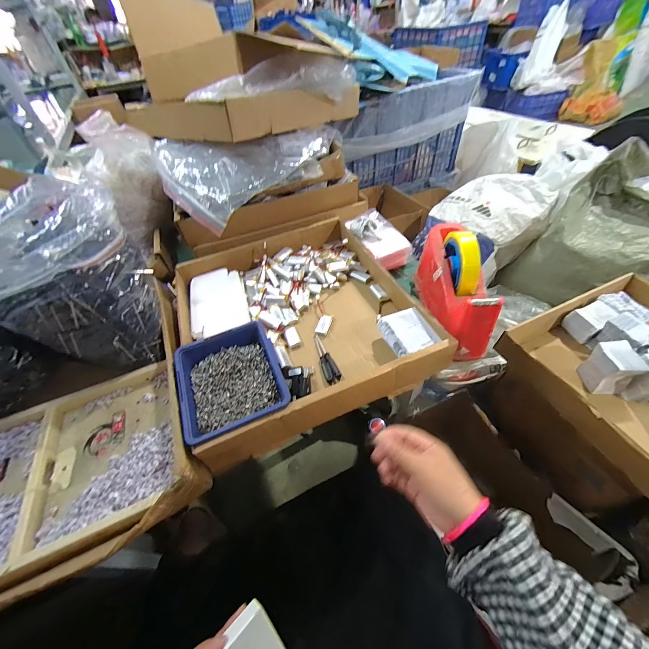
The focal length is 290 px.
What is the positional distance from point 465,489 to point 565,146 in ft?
5.548

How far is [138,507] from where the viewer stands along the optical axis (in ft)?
1.003

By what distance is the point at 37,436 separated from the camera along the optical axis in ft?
1.261

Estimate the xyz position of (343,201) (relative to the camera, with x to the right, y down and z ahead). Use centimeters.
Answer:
(4.1, -26.8, 62.8)

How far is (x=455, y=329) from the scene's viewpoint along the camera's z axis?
0.385 meters

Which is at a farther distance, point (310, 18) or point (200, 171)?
point (310, 18)

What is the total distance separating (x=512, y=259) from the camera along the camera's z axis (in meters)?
1.151

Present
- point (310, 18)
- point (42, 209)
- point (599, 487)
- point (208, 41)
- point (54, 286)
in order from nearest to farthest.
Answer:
1. point (54, 286)
2. point (42, 209)
3. point (599, 487)
4. point (208, 41)
5. point (310, 18)

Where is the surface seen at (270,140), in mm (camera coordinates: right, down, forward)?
(-104, -354, 556)

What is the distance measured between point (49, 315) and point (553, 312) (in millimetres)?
820

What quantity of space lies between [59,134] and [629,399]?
2.387 m

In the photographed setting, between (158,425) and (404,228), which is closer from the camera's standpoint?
(158,425)

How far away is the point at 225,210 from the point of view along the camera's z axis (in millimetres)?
480

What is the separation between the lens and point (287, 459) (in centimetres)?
106.9

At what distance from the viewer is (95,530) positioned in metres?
0.292

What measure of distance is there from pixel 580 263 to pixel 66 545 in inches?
52.67

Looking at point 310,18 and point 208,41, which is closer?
point 208,41

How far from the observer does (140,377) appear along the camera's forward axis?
42.8 centimetres

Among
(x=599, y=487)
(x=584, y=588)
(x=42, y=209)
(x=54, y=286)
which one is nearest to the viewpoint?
(x=584, y=588)

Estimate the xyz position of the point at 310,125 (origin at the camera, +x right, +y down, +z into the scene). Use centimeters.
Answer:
(-3.0, -42.1, 61.1)

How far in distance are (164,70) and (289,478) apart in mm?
1232

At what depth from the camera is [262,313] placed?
474 mm

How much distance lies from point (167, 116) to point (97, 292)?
0.406 m
